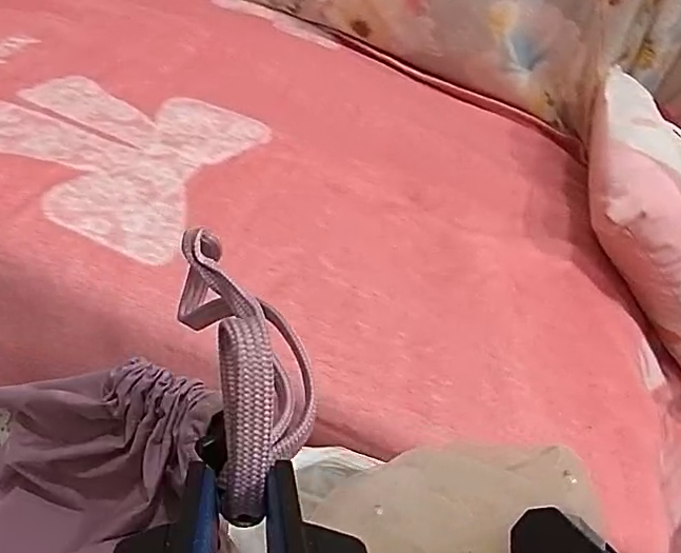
From where this photo was taken, how far away is the surface at (303, 20)?
about 97.0 centimeters

Need to know the nearer one: the surface at (76, 337) or the surface at (104, 439).
the surface at (104, 439)

Find the depth of the surface at (529, 537).
about 16.4 centimeters

